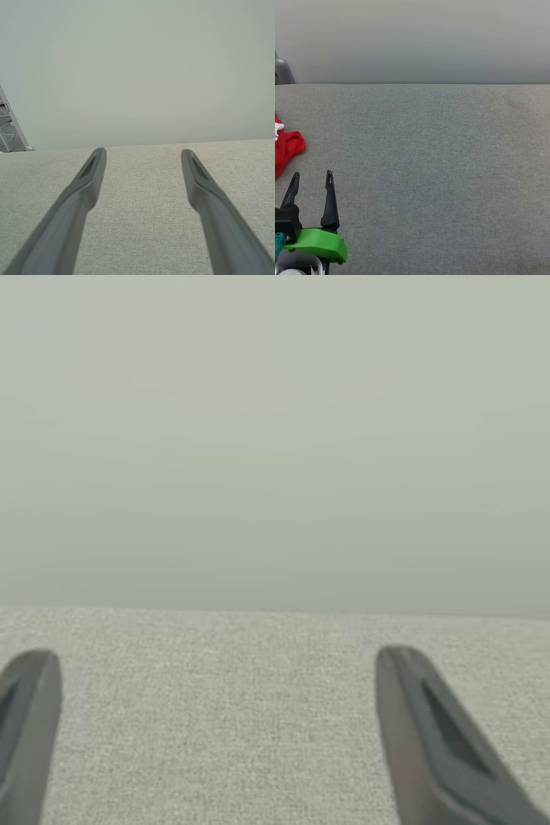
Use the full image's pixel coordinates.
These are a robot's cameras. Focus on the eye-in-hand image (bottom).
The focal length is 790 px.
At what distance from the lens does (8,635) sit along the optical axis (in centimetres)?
41.4

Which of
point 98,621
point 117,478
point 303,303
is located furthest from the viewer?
point 117,478

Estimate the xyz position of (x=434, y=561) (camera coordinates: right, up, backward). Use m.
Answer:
(0.131, -0.011, -0.669)

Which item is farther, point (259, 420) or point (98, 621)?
point (259, 420)

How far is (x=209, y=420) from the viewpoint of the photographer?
2.071 feet

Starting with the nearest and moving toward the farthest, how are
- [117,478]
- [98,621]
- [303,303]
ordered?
[98,621] < [303,303] < [117,478]

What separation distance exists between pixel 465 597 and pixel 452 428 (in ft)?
0.480

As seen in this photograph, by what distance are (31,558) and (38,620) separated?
0.883 ft

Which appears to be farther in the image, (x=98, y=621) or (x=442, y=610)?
(x=442, y=610)

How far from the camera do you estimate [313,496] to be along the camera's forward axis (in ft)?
2.141

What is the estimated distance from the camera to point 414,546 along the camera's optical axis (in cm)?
66.6

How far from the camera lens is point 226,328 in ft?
1.973

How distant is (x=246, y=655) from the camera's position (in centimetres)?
40.3

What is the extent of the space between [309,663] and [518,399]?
31.7 cm

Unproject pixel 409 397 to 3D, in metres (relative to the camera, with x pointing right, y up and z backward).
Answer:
(0.099, 0.113, -0.616)

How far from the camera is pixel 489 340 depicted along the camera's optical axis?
23.45 inches

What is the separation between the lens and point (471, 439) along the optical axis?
2.052 feet

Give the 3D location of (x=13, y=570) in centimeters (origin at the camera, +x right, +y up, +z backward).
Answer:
(-23.9, -1.8, -69.6)

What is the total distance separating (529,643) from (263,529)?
0.938ft

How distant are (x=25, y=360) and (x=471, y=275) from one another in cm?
33.8

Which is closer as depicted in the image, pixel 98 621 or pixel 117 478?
pixel 98 621

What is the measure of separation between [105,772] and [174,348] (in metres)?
0.389

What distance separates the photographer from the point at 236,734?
33.6 centimetres
